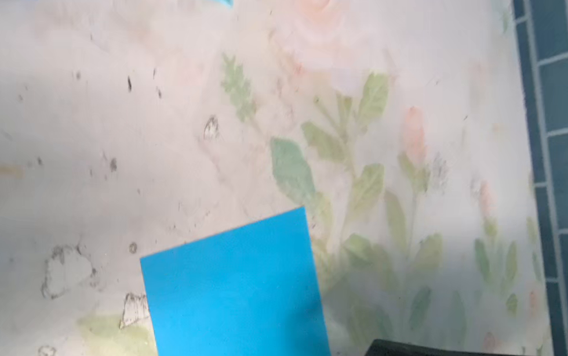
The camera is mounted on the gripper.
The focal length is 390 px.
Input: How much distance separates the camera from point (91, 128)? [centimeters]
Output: About 15.5 cm.
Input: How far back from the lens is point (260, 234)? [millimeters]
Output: I'd estimate 225 mm.
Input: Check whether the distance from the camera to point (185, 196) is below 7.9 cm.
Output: No
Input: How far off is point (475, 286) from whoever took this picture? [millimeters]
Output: Close to 451 mm.
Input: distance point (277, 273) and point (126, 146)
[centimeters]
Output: They're about 11.5 cm apart.
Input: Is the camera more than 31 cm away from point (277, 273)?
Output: No
